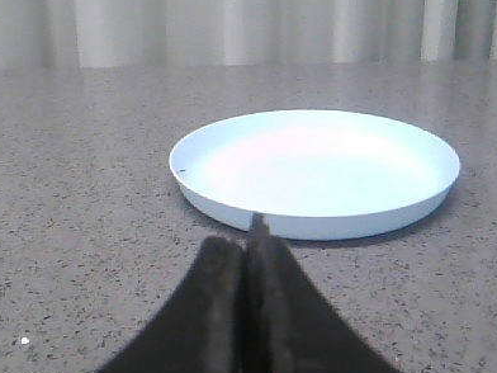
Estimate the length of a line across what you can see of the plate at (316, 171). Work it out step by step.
Physical size ≈ 17.6 cm
Edge pixels: (173, 175), (458, 175)
Size in the image = 458 - 173 = 285 px
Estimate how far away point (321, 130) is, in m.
0.480
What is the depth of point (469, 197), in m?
0.385
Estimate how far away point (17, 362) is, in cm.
25.0
